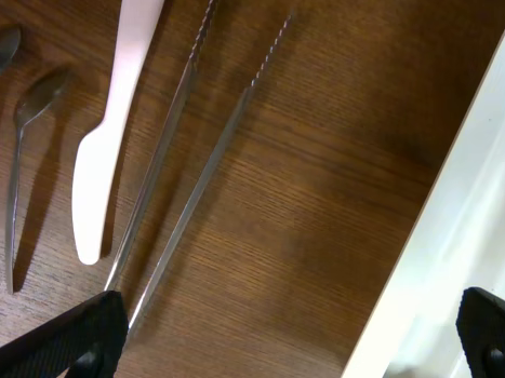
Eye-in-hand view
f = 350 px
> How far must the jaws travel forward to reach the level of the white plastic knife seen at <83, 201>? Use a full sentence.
Measured along the approach axis, the fingertips are short of the white plastic knife seen at <83, 201> by 102 millimeters.
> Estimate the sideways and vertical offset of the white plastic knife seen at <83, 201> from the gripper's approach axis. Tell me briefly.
You'd move 119 millimeters left and 23 millimeters down.
